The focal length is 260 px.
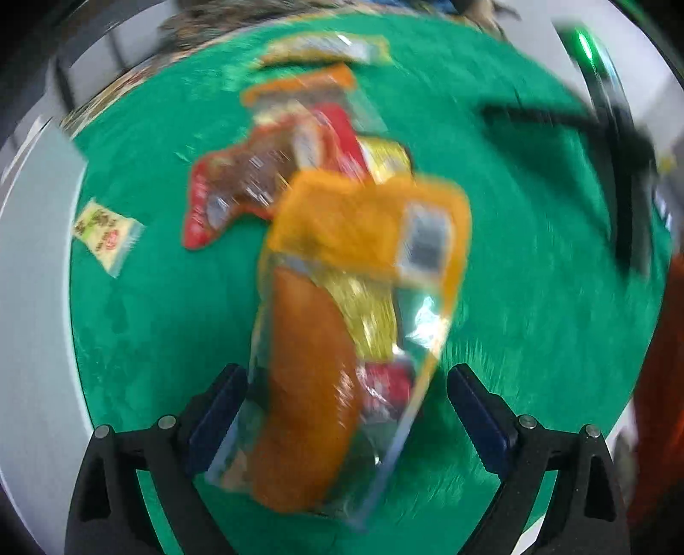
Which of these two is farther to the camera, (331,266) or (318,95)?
(318,95)

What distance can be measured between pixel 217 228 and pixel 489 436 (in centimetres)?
16.3

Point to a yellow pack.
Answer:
(384,157)

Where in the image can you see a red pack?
(240, 188)

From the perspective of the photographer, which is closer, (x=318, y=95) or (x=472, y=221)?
(x=472, y=221)

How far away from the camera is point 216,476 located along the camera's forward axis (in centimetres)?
10.1

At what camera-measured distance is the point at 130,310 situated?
0.421 ft

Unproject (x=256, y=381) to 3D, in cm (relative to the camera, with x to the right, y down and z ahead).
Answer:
(-3.9, 3.9, 10.7)

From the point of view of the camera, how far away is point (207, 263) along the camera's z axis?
0.137m

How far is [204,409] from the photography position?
0.242ft

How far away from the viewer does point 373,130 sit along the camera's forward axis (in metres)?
0.168

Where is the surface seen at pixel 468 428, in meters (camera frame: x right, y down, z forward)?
(0.048, 0.053, 0.084)

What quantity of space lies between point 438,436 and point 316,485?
0.064 m

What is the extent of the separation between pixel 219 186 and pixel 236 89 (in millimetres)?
156

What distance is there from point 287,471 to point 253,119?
0.784 ft

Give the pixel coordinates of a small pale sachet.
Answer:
(107, 230)

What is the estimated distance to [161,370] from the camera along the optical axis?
11.9 cm

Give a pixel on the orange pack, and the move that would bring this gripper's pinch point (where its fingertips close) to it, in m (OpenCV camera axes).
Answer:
(342, 308), offset (-0.001, -0.029, -0.028)

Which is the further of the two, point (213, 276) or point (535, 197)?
point (535, 197)

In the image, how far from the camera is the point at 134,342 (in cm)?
12.3

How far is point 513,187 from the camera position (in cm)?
15.7
